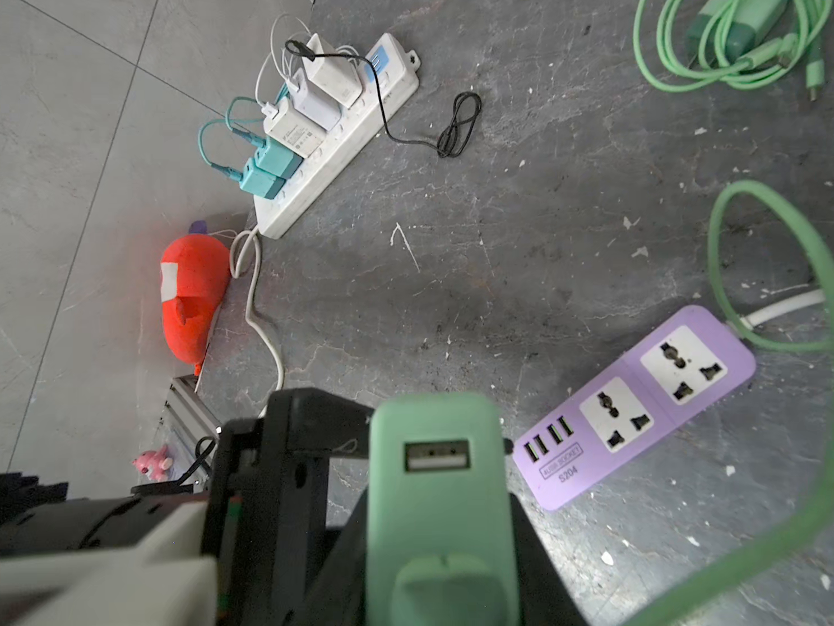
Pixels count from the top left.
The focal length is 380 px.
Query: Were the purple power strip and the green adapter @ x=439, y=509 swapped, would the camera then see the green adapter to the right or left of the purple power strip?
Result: right
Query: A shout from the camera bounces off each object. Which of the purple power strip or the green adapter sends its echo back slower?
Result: the purple power strip
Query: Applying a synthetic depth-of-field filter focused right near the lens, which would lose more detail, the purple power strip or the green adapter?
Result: the purple power strip
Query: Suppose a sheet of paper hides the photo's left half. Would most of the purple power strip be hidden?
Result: no
